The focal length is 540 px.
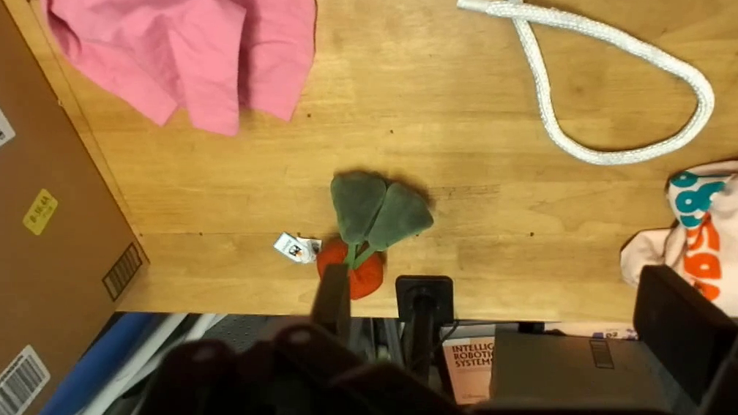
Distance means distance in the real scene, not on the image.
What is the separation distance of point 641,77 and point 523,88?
0.11 m

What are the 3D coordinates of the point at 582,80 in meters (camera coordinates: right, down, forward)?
(0.213, -0.126, 0.526)

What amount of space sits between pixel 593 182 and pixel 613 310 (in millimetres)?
204

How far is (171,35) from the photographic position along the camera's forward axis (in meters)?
0.53

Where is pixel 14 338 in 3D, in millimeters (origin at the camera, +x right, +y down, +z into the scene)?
(-350, 130, 549)

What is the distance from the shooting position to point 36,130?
59.9 cm

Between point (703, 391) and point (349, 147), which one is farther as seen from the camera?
point (349, 147)

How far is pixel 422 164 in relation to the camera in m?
0.61

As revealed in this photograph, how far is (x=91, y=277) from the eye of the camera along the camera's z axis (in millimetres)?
658

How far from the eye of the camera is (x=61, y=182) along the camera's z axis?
62.6 cm

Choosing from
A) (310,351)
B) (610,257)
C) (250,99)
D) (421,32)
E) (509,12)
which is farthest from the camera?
(610,257)

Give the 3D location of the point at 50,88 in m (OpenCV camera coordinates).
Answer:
(-0.360, -0.135, 0.627)

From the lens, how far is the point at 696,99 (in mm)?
519

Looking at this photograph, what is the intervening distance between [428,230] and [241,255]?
26.1 cm

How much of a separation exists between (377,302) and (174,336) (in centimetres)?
75.4

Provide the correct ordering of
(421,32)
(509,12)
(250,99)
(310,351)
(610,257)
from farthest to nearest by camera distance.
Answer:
1. (610,257)
2. (250,99)
3. (421,32)
4. (509,12)
5. (310,351)

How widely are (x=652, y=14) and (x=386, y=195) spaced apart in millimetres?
318

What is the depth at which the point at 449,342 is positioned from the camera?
4.175 feet

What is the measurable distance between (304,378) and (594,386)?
1142 millimetres

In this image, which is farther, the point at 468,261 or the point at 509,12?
the point at 468,261

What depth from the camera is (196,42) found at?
52.5cm

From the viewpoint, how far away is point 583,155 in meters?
0.56

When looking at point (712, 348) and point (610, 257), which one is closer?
point (712, 348)
